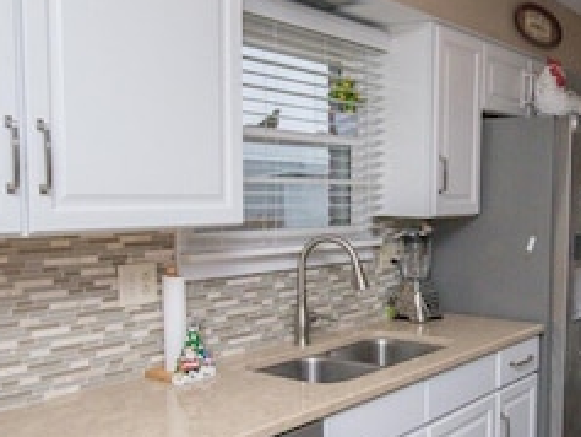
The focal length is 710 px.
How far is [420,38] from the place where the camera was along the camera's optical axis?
273 cm

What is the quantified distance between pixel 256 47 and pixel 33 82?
1.01 meters

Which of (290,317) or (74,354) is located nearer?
(74,354)

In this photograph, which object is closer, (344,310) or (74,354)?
(74,354)

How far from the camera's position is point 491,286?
9.74 ft

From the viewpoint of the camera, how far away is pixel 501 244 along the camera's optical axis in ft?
9.62

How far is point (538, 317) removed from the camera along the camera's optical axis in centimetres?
283

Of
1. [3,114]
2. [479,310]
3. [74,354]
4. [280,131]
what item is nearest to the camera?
[3,114]

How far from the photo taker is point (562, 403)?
2.83 metres

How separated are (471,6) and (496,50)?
10.2 inches

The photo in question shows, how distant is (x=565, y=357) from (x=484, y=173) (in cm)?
86

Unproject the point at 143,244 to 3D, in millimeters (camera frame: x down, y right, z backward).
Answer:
(80, -397, -2183)

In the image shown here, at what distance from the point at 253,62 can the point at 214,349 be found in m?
0.95

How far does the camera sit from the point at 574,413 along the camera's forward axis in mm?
2907

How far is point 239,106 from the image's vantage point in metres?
2.02

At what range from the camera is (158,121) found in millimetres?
1843

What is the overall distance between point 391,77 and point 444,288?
957 millimetres

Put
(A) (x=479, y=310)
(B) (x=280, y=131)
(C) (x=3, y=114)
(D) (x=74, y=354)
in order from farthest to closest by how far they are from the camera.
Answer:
1. (A) (x=479, y=310)
2. (B) (x=280, y=131)
3. (D) (x=74, y=354)
4. (C) (x=3, y=114)

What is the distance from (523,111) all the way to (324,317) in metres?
1.35

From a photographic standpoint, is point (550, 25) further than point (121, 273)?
Yes

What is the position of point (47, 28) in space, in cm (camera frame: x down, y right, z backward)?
(-39, -48, -165)

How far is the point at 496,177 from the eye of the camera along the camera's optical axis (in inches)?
116

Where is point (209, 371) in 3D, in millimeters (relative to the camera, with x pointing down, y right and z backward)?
(446, -215, -2129)
